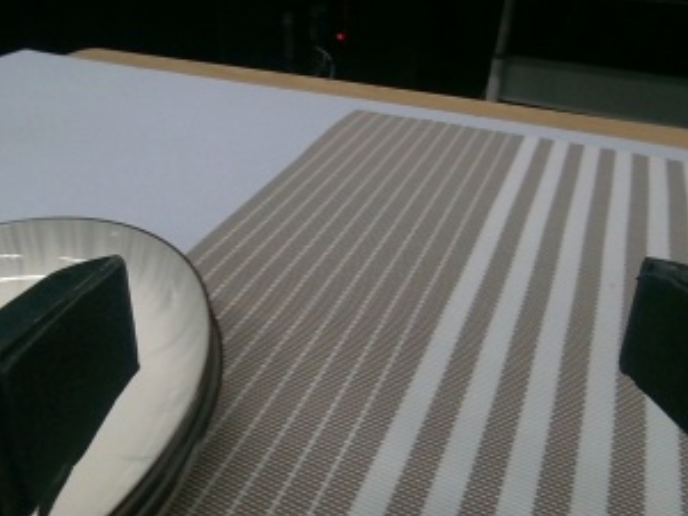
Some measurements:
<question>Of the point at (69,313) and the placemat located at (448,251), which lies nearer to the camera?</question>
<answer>the point at (69,313)</answer>
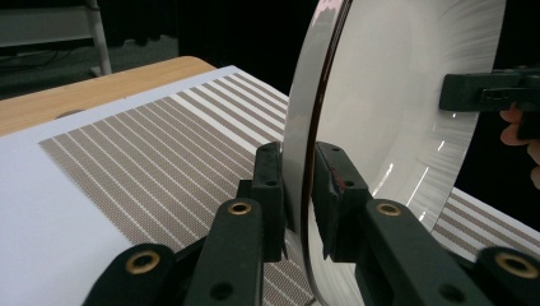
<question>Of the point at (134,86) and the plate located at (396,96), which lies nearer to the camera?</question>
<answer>the plate located at (396,96)</answer>
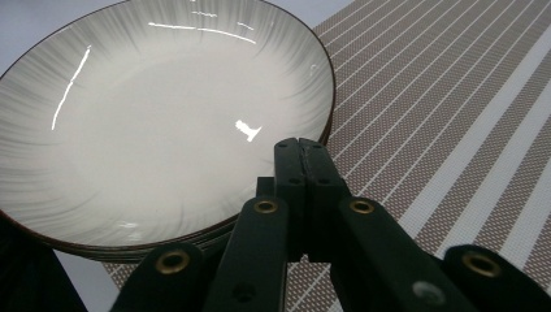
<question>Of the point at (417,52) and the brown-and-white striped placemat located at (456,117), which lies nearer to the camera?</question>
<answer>the brown-and-white striped placemat located at (456,117)</answer>
